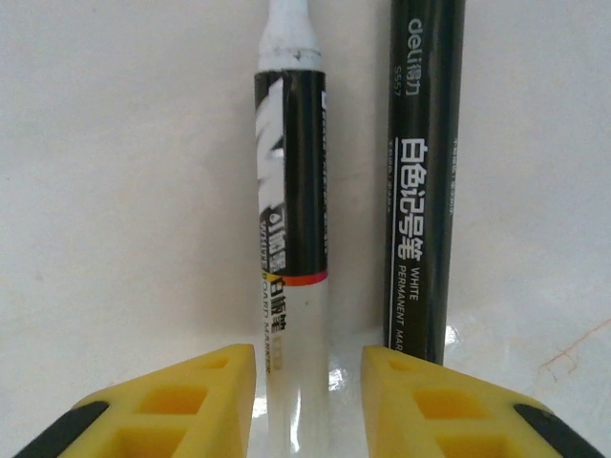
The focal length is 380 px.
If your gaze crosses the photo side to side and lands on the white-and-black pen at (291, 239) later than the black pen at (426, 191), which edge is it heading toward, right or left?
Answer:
left
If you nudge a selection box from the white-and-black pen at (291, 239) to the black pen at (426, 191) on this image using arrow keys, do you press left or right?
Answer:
right
